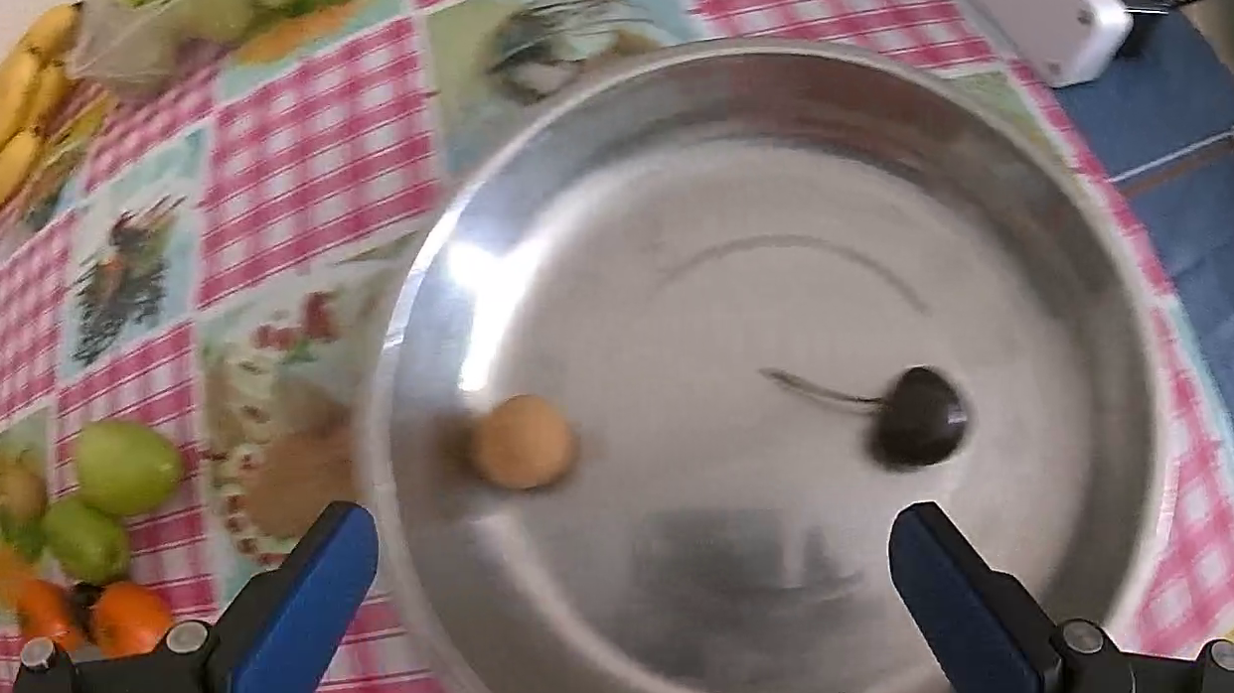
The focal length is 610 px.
After turning this image a quarter turn clockwise, is the small tan round fruit at x=524, y=446 above or below the white adapter?
Answer: above
Reading the image from left to right, which do you come to first, the white adapter or the small tan round fruit at x=524, y=446?
Answer: the small tan round fruit
